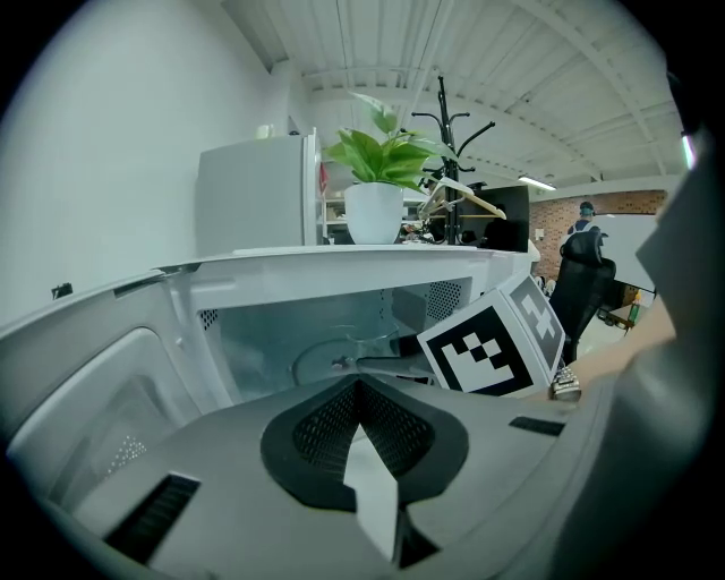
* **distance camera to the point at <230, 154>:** 19.4 in
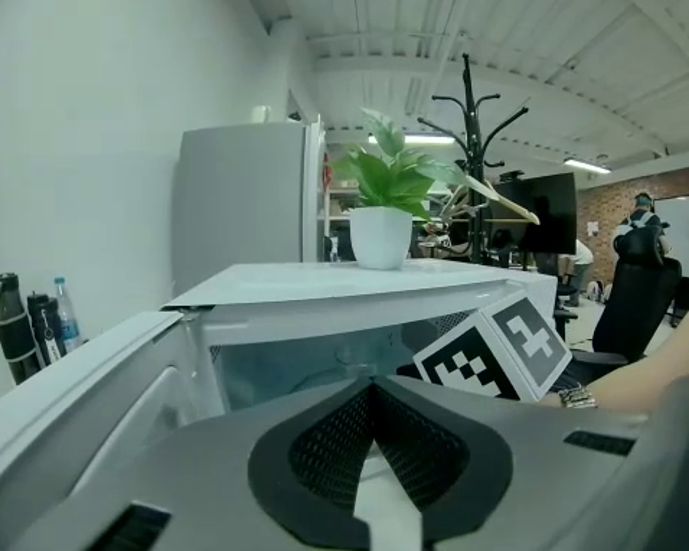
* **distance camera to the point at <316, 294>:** 6.9 in
